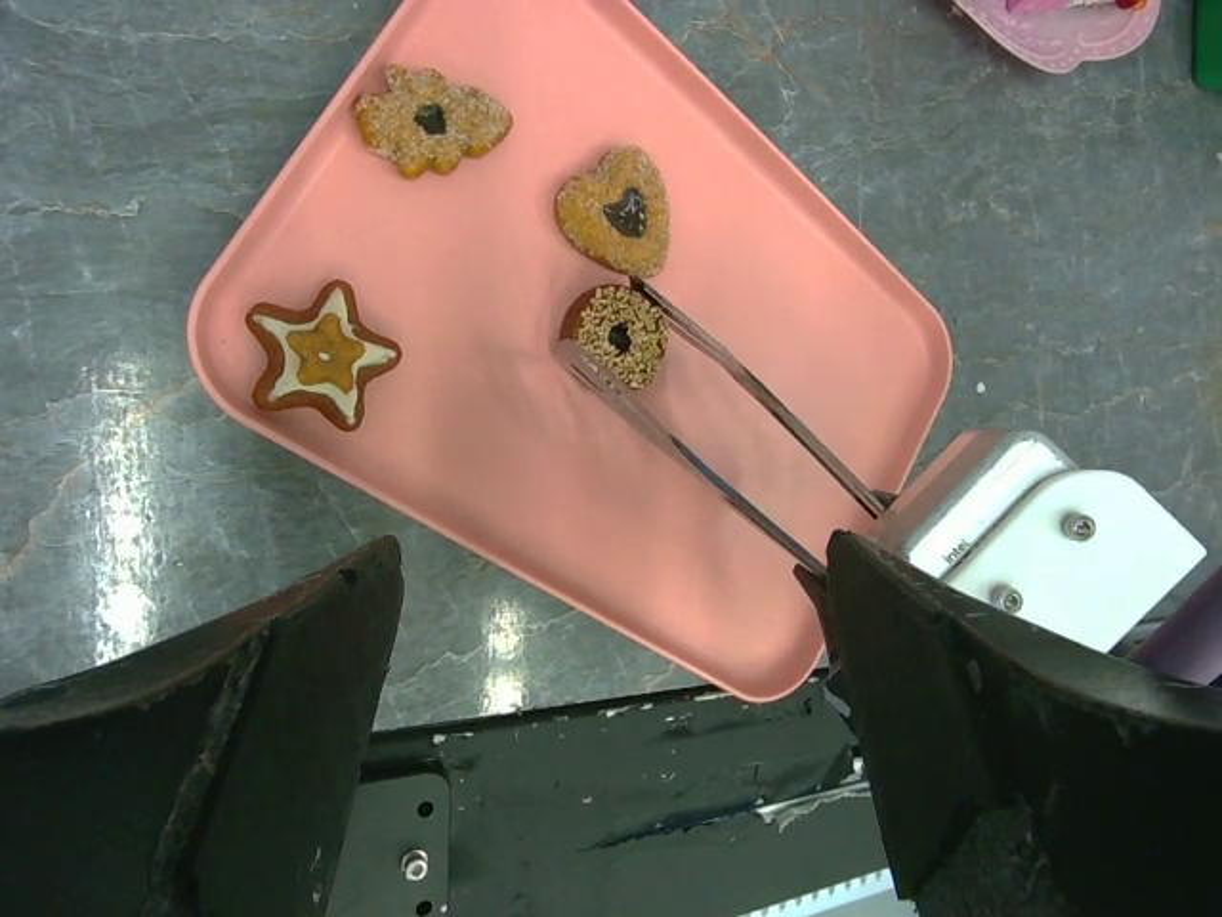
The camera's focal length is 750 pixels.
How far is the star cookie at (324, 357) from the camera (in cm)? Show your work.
True size ~ 4.4 cm
Edges: (266, 363), (399, 350)
Size in the image = sqrt((399 - 266)**2 + (363 - 350)**2) = 134 px
Depth = focal length * true size / size in the image = 750 * 4.4 / 134 = 24.6 cm
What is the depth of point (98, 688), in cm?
7.8
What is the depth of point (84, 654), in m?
0.245
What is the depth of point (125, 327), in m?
0.244
